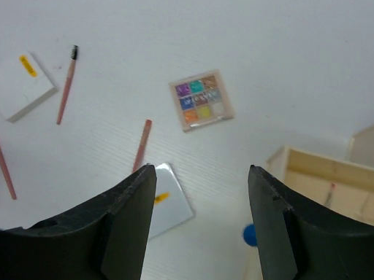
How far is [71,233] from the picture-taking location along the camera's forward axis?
0.06m

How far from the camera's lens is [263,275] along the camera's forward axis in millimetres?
111

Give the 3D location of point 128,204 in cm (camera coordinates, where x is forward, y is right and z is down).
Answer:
(10.0, -2.0, 2.2)

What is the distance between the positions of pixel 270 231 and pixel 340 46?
0.40 metres

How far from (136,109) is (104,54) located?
97mm

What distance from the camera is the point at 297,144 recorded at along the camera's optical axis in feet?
1.22

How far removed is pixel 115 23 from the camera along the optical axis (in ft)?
1.39

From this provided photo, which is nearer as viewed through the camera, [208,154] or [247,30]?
[208,154]

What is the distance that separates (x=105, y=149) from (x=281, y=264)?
0.33 m

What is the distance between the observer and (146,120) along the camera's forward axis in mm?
390

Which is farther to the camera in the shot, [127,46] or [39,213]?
[127,46]

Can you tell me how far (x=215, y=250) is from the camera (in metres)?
0.35

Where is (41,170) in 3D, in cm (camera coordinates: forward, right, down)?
(38.3, -19.0, 3.9)

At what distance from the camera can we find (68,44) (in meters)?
0.42

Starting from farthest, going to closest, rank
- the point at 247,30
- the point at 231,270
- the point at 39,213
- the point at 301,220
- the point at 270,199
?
the point at 247,30
the point at 39,213
the point at 231,270
the point at 270,199
the point at 301,220

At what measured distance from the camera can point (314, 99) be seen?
1.260 feet

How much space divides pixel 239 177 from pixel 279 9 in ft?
0.84

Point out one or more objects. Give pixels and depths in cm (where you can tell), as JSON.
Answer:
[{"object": "blue knob", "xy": [250, 233]}, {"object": "white card", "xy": [167, 206], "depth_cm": 35.8}, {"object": "open drawer", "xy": [356, 191], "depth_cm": 27.3}, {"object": "pink pencil", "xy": [142, 146], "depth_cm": 38.2}]
